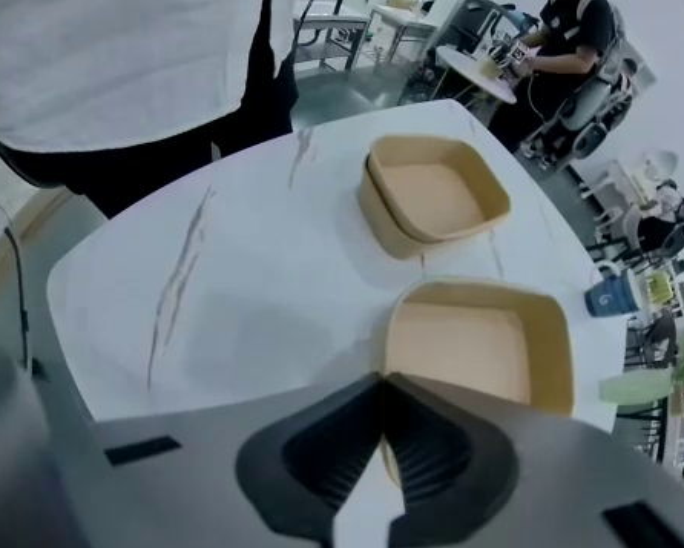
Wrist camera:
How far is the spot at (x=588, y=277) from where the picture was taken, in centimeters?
I'd estimate 30.4 cm.

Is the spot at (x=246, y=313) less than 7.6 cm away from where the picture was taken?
no

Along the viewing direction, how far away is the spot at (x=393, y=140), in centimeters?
Around 21.2 cm.

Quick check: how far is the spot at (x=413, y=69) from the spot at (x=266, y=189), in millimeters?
Estimated: 2887 mm.

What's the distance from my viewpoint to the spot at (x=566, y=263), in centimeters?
I'd say 29.7 cm.

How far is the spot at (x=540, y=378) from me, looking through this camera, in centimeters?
I'd say 14.0 cm.

